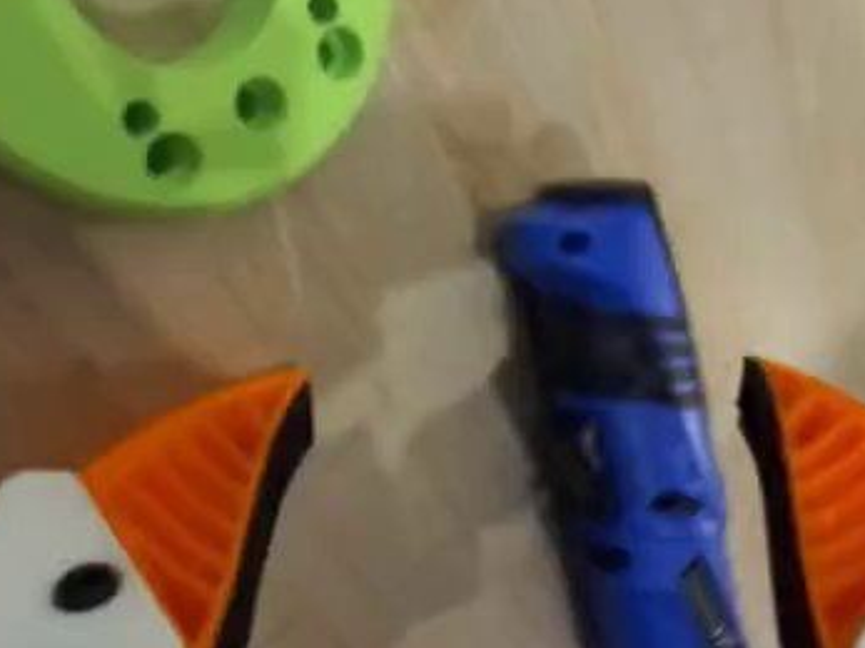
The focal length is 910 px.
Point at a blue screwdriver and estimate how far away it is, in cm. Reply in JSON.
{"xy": [624, 472], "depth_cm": 24.0}
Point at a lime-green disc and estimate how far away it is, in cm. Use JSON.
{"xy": [108, 56], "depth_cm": 14.4}
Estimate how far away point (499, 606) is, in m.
0.27
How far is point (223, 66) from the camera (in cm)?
15.6
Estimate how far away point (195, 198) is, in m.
0.16
